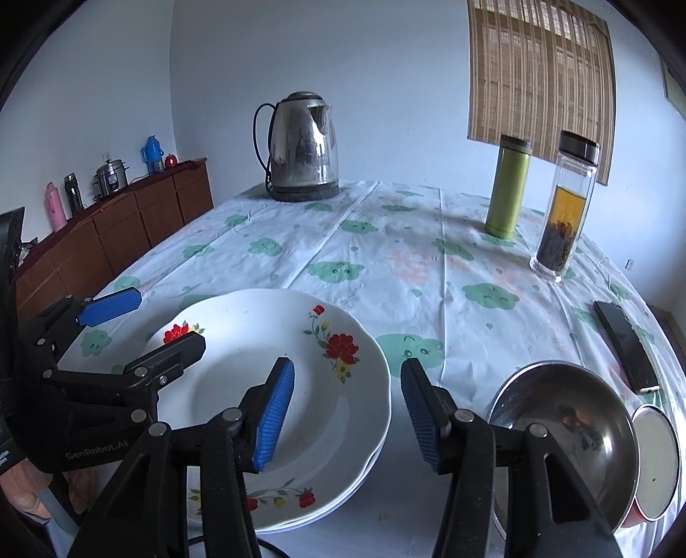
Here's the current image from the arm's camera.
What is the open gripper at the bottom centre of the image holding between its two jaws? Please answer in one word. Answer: Nothing
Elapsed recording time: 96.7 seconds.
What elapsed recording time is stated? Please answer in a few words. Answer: 96.7 seconds
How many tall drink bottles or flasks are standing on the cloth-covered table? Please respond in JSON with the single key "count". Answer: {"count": 2}
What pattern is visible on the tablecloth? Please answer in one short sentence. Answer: The tablecloth is printed with green cloud-like shapes on a white background.
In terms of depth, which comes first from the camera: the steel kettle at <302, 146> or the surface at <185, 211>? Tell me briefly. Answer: The steel kettle at <302, 146>, it seems.
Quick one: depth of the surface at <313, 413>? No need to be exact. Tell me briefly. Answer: Approximately 16 centimetres.
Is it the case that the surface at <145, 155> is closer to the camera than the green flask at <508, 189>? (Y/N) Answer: N.
